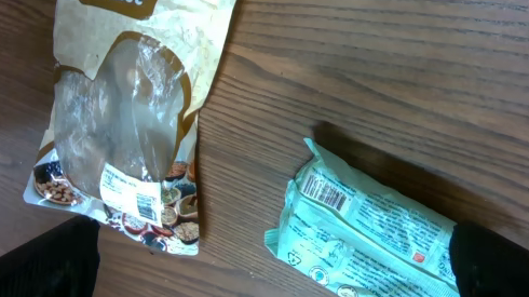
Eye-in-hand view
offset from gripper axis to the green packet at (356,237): right: 41 mm and down: 76 mm
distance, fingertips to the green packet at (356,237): 115 mm
